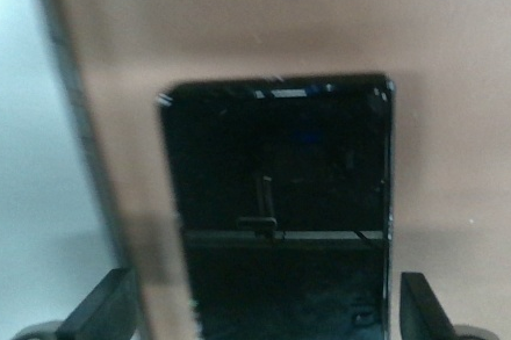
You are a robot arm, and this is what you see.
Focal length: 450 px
alignment offset from the gripper's centerline to the phone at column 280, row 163: Right by 0.4 cm, up by 4.9 cm
lens-to-phone distance: 13.9 cm
